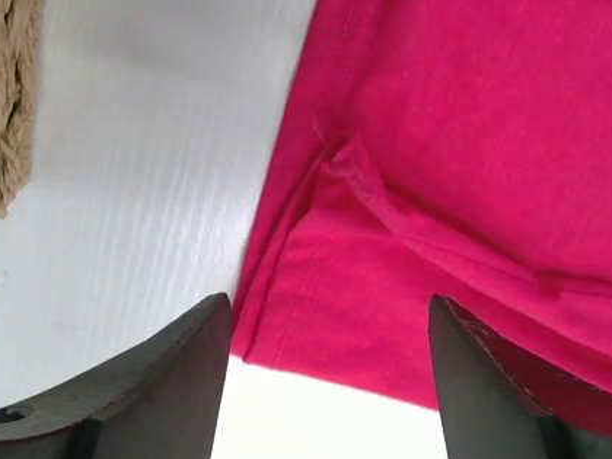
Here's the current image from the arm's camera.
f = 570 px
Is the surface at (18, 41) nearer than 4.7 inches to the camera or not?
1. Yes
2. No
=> 2
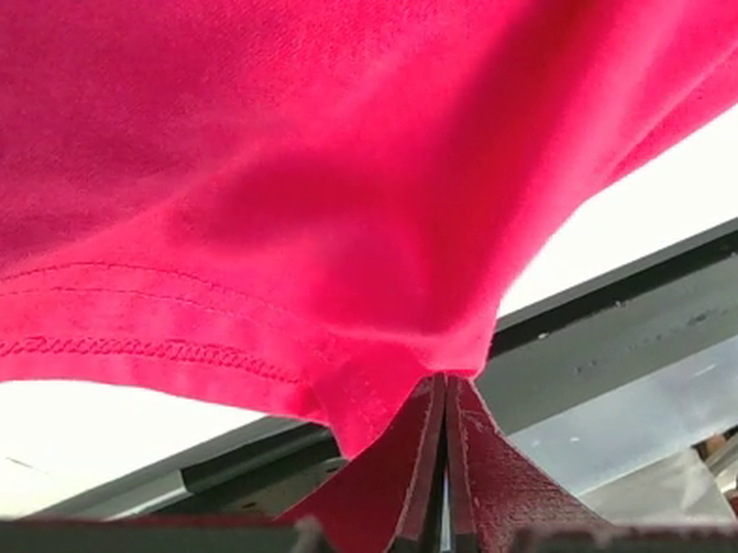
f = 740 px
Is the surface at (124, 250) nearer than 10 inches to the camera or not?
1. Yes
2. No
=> 1
